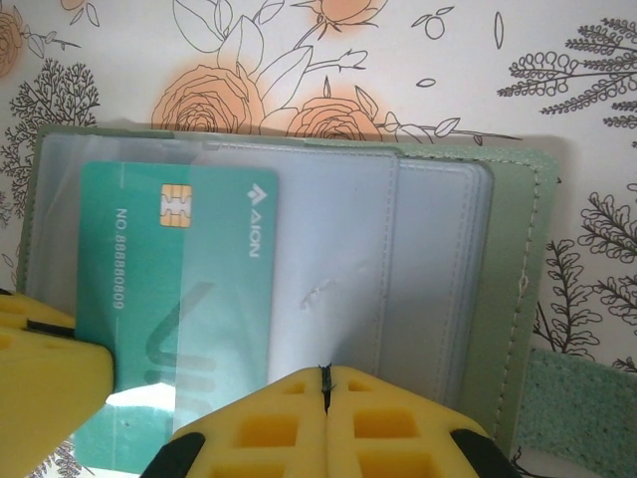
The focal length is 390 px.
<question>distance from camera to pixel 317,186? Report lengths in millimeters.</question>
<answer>95</answer>
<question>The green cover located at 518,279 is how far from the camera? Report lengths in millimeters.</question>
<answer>85</answer>
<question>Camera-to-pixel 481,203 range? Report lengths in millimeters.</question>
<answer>85</answer>
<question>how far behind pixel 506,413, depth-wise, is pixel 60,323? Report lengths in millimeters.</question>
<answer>23</answer>
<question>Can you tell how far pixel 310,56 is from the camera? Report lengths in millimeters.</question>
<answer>105</answer>
